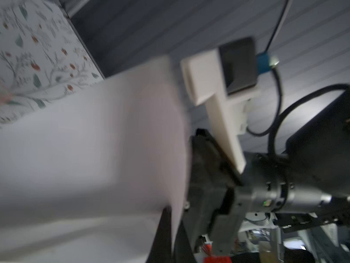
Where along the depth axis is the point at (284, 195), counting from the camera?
About 5.4 inches
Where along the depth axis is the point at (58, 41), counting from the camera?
About 14.7 inches
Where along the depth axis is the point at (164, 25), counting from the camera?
About 20.0 inches
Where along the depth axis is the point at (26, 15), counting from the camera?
About 12.5 inches
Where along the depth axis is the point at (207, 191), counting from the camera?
About 3.9 inches
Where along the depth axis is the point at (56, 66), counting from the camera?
About 13.5 inches
